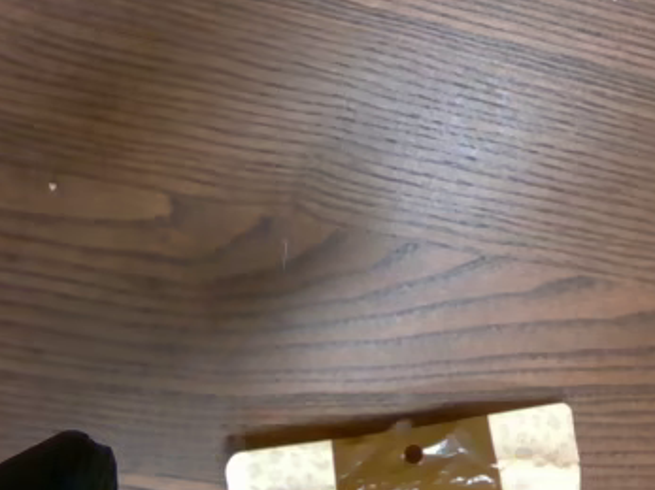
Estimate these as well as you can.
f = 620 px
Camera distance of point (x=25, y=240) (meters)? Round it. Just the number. 0.25
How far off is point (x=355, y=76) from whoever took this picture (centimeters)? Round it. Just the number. 25
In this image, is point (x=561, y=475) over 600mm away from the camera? No.
